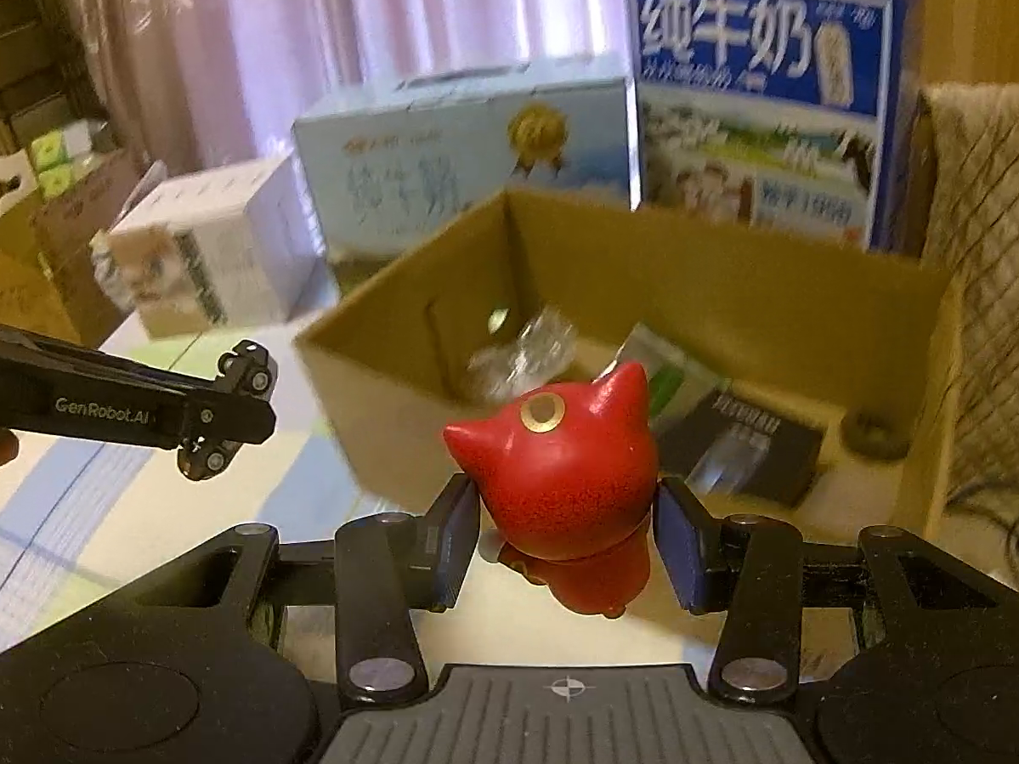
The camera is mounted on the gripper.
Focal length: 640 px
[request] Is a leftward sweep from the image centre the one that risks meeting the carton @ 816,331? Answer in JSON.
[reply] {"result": "no"}
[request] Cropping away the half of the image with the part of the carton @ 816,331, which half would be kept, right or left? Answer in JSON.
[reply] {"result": "left"}
